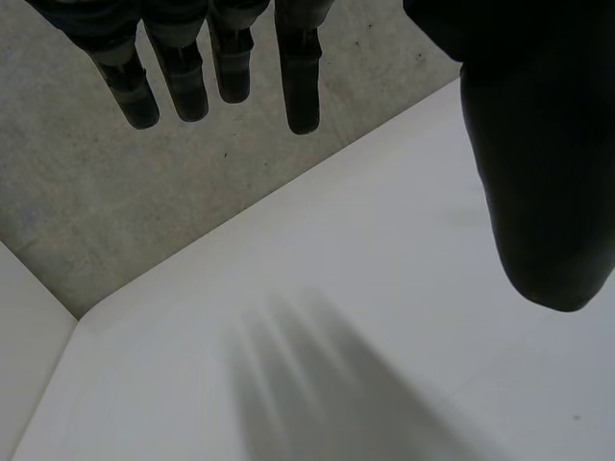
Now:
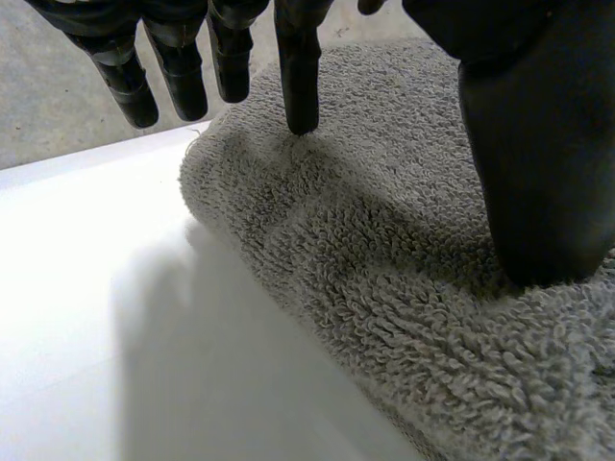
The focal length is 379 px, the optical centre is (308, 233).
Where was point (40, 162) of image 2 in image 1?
[287, 186]
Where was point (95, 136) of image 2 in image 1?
[316, 155]
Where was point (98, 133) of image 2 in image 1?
[317, 152]
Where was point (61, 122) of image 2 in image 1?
[291, 150]
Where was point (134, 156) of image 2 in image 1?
[373, 157]
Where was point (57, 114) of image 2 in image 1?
[288, 145]
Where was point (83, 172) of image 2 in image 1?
[346, 179]
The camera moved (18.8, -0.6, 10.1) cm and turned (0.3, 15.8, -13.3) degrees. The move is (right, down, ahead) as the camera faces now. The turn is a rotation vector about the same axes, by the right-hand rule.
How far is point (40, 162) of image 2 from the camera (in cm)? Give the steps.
In image 1: (287, 186)
Lens distortion: small
Corrected for the turn = (287, 186) rotated by (-0.3, -15.8, 13.3) degrees = (191, 169)
Parallax in x = 191 - 40 = 151 px
Pixels from centre = 191 - 308 = -117 px
Depth = (focal length * move right - pixels from centre * move ahead) / parallax = (379 * 18.8 - (-117) * 10.1) / 151 = (7125.2 - (-1181.7)) / 151 = 8306.9 / 151 = 55.0 cm
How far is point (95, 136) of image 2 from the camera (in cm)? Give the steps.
In image 1: (316, 155)
Lens distortion: small
Corrected for the turn = (316, 155) rotated by (-0.3, -15.8, 13.3) degrees = (229, 147)
Parallax in x = 229 - 95 = 134 px
Pixels from centre = 229 - 308 = -79 px
Depth = (focal length * move right - pixels from centre * move ahead) / parallax = (379 * 18.8 - (-79) * 10.1) / 134 = (7125.2 - (-797.9)) / 134 = 7923.1 / 134 = 59.1 cm
